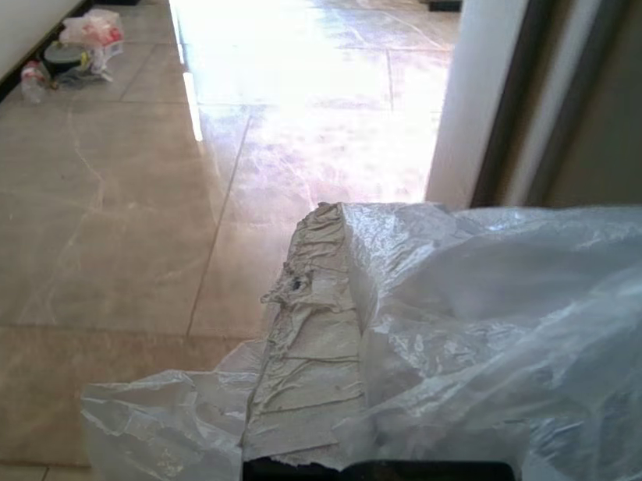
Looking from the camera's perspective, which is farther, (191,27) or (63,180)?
(191,27)

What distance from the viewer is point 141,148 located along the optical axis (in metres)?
1.339

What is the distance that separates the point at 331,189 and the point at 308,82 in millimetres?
552

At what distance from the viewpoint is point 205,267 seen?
1.038 m

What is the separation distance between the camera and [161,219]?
1139 mm

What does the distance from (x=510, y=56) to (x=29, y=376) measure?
88.4 centimetres

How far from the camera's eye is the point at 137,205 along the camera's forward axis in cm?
117.4

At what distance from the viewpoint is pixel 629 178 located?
32.1cm

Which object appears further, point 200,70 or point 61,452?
point 200,70

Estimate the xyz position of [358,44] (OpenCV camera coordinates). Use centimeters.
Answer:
(13.1, -69.7, 181.4)

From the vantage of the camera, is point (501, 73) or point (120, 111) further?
point (120, 111)

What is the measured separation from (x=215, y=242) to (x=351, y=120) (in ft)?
1.930

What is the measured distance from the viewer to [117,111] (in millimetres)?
1471

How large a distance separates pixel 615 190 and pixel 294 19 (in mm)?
1881

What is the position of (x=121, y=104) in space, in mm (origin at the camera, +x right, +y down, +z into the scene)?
(-602, -411, 1508)

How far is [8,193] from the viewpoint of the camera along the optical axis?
1.195 meters

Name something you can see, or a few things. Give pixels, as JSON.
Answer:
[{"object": "trash bag", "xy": [547, 335]}]

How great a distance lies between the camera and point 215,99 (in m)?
1.530
